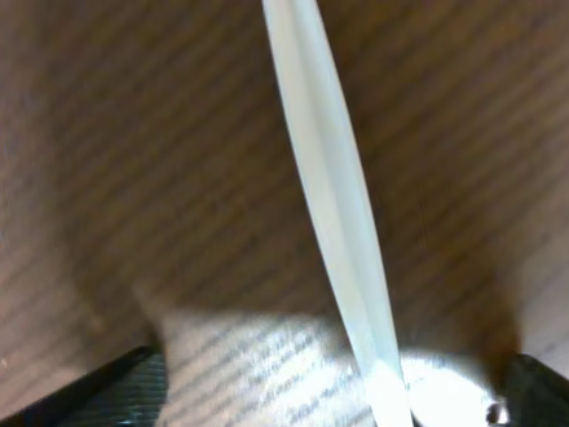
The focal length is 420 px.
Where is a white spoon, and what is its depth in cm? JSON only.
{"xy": [325, 148], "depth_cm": 7.8}
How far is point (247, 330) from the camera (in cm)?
9.3
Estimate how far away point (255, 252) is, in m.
0.087
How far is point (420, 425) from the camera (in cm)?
9.9
